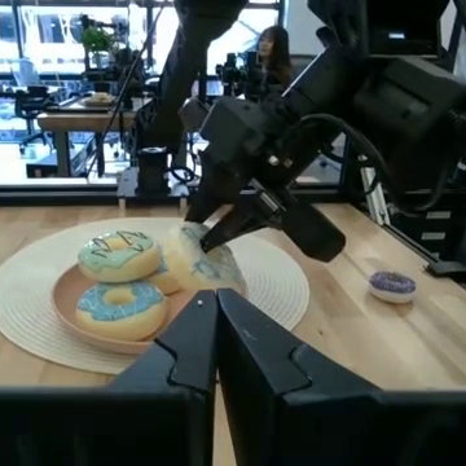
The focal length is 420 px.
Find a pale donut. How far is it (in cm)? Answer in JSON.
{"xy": [121, 310], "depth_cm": 36.8}
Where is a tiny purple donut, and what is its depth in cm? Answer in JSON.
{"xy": [391, 282], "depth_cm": 46.1}
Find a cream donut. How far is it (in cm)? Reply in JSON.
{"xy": [118, 259], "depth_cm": 40.0}
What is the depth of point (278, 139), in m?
0.30
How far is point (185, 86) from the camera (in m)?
0.59
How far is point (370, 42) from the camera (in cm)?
27.9
